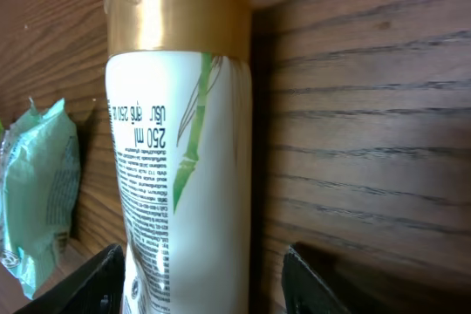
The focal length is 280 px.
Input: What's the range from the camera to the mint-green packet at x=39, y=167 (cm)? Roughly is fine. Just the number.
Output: 17
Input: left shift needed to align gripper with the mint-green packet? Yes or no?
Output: yes
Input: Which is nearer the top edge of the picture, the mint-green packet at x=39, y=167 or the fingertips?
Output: the mint-green packet at x=39, y=167
